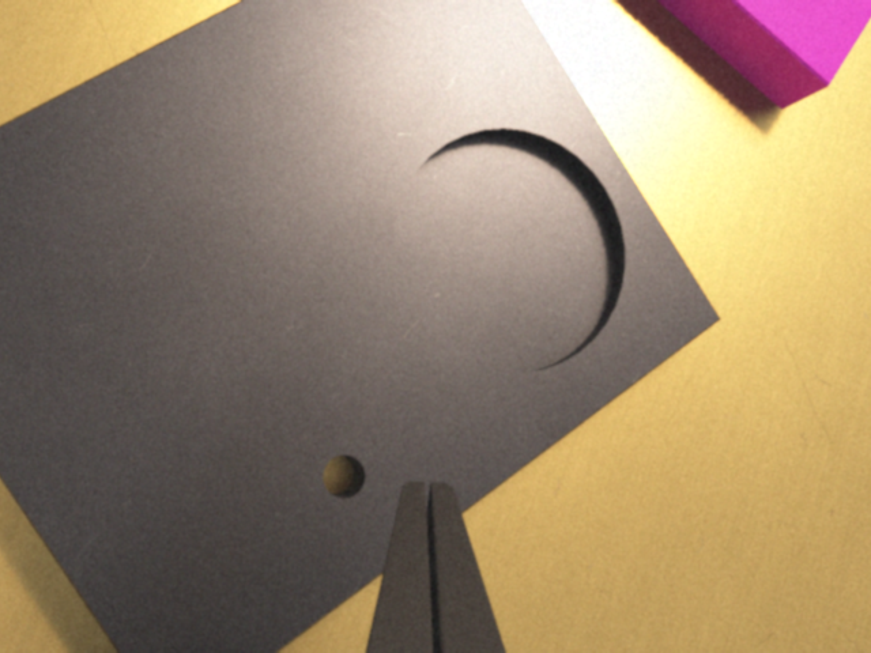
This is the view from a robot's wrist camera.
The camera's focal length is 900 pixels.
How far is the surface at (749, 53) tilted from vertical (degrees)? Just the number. 0
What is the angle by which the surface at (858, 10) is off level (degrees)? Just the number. 0
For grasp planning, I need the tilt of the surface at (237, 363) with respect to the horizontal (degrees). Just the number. 0
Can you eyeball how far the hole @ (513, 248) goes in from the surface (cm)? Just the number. 0.4
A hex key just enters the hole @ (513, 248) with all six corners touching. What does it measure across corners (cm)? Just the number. 4.7
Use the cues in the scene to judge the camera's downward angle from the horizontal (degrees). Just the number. 71
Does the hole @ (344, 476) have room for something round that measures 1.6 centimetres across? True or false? False
